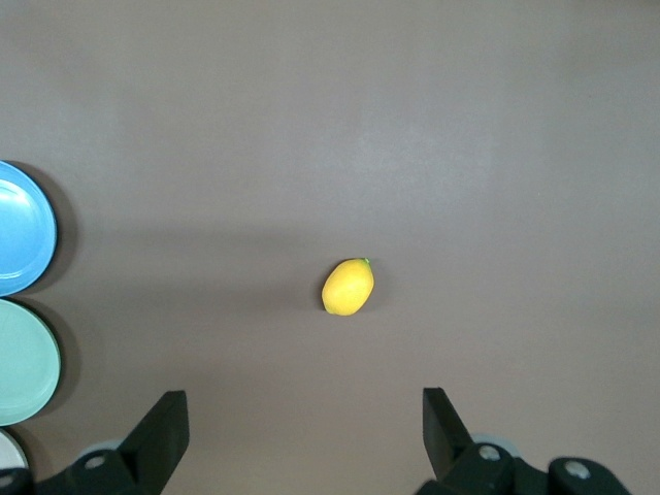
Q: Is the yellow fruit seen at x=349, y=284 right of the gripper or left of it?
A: right
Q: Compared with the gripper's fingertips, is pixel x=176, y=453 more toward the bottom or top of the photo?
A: bottom
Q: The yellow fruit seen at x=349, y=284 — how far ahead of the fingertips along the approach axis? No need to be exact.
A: roughly 37 cm
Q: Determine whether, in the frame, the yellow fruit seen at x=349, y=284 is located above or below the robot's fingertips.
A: above
